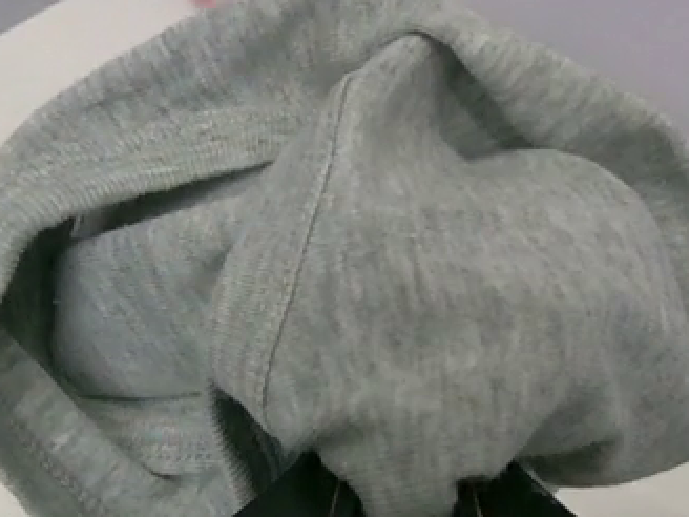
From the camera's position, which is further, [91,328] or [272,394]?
[91,328]

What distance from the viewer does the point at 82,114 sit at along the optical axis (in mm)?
145

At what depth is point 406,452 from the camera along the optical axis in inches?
3.75

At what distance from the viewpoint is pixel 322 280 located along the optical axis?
0.10 m

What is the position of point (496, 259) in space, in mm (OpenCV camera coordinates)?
(21, 0, 109)

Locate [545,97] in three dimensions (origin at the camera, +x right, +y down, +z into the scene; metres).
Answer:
(0.034, -0.027, 0.140)

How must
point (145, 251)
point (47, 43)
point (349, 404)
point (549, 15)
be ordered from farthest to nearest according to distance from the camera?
point (47, 43)
point (549, 15)
point (145, 251)
point (349, 404)

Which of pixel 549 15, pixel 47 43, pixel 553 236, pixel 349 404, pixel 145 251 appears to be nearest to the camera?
pixel 349 404

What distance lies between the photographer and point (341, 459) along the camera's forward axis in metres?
0.10

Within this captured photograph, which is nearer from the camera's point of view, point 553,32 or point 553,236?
point 553,236

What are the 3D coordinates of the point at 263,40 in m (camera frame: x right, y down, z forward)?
(-0.014, -0.038, 0.148)

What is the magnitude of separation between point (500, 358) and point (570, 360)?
11 millimetres

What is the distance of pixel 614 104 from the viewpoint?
0.14 m

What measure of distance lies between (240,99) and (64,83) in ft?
2.23

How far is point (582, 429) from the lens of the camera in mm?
113

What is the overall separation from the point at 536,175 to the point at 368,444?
0.06 metres

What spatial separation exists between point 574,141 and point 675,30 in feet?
1.91

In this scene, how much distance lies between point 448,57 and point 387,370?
0.07 meters

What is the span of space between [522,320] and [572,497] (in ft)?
1.48

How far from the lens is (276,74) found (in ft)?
0.49

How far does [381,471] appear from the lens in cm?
9.5

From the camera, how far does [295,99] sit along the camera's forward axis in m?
0.15
